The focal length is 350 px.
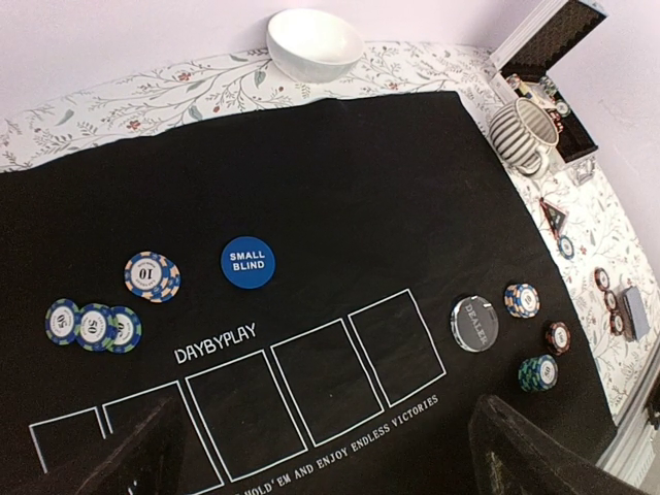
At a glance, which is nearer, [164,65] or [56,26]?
[56,26]

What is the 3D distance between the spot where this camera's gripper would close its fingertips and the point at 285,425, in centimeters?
20.0

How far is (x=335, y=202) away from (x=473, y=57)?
0.481m

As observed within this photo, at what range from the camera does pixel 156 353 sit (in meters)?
0.256

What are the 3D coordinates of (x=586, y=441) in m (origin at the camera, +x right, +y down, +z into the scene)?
(0.351, 0.269, 0.333)

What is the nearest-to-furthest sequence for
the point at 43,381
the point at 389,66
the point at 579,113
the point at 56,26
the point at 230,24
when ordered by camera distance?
the point at 43,381
the point at 56,26
the point at 230,24
the point at 389,66
the point at 579,113

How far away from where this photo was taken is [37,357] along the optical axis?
0.719 ft

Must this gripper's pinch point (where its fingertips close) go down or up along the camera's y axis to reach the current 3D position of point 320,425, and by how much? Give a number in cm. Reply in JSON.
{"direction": "down", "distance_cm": 10.3}

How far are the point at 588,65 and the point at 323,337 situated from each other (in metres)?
0.811

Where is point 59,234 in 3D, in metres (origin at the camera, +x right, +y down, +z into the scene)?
(-0.250, -0.008, 0.263)

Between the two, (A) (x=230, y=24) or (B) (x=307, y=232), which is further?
(A) (x=230, y=24)

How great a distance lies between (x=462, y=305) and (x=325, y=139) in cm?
23.6

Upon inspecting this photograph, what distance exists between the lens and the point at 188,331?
0.271 meters

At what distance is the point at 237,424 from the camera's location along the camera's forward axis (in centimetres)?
25.3

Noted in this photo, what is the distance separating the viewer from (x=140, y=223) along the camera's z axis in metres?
0.292

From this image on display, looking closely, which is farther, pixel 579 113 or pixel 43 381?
pixel 579 113

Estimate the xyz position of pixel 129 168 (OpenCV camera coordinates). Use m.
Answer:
(-0.196, -0.074, 0.307)

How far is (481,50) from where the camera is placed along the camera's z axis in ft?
1.986

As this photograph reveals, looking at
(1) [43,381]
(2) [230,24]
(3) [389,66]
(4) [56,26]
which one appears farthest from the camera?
(3) [389,66]

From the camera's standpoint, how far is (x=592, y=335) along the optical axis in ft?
1.319

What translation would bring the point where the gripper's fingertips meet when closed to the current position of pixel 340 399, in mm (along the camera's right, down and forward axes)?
(12, 84, 190)

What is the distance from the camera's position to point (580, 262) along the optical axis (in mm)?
448

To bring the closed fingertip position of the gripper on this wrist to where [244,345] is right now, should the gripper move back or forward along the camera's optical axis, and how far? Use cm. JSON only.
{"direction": "forward", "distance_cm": 18.6}

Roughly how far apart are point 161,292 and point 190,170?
0.125 m

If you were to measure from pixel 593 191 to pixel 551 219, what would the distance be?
21.0 cm

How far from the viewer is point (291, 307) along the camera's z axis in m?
0.303

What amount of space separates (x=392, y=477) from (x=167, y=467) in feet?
0.856
